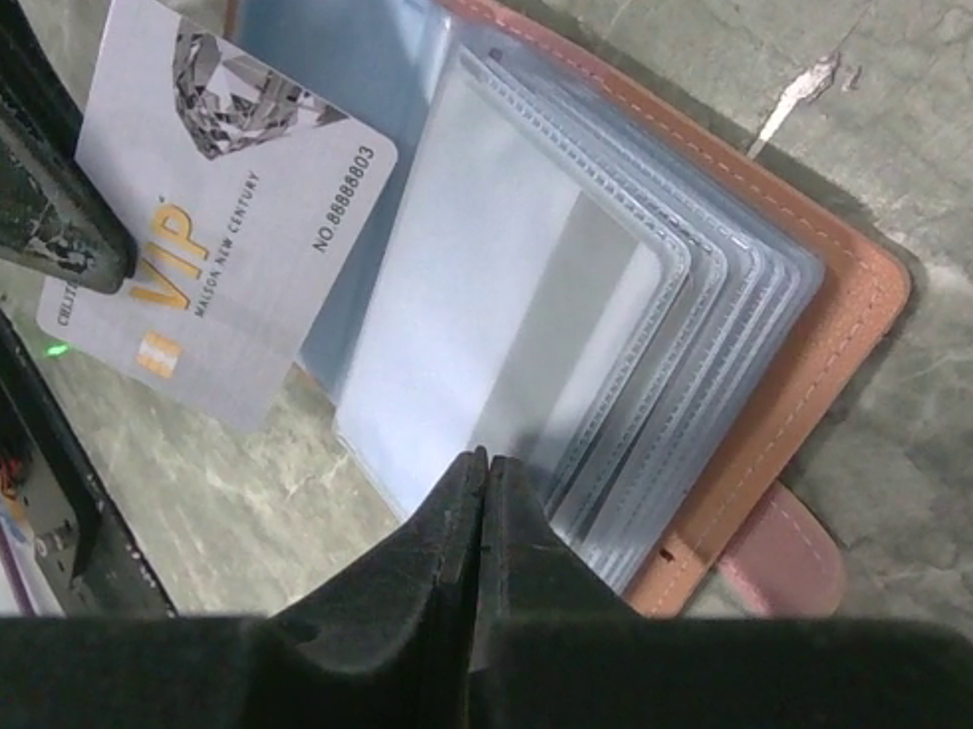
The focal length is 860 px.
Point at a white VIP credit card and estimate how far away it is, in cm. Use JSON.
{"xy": [241, 175], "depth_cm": 15.9}
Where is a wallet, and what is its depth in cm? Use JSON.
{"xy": [608, 310], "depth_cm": 12.8}
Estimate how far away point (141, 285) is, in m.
0.178
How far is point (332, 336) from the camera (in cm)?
19.1
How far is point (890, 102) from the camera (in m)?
0.113
